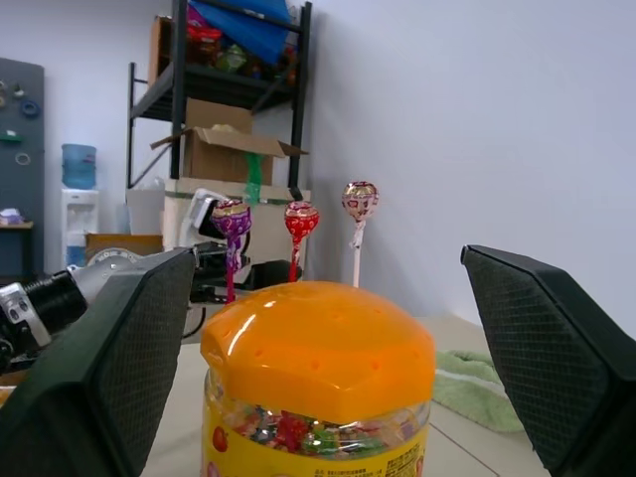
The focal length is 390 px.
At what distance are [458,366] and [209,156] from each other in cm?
87.4

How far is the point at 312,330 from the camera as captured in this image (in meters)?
0.208

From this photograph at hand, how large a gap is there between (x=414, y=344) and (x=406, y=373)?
0.021m

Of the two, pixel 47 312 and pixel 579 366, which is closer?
pixel 579 366

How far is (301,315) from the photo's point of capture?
0.718 feet

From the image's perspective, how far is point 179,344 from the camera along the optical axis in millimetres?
92

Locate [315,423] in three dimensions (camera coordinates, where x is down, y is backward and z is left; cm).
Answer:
(9.2, -18.7, -0.3)

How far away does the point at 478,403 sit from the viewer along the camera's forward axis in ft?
1.637

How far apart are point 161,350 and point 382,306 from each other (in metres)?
0.179

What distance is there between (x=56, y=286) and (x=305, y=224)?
0.789 feet

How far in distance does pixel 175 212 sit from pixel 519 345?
1.154 m

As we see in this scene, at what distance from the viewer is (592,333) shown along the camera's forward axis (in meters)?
0.061

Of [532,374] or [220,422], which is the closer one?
[532,374]

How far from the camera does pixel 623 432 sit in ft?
0.181

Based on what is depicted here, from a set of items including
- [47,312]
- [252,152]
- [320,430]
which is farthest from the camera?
[252,152]

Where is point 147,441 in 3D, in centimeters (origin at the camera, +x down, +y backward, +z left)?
(3.9, -7.2, 3.0)

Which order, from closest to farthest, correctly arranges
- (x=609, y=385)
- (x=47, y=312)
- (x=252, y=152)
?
(x=609, y=385) → (x=47, y=312) → (x=252, y=152)

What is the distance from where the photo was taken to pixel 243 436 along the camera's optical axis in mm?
201

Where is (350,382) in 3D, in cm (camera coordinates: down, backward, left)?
(7.1, -18.5, -1.9)

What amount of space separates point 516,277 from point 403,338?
145mm

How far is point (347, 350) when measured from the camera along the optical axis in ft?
0.645

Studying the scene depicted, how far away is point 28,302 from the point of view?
1.122 feet

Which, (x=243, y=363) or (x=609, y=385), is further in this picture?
(x=243, y=363)
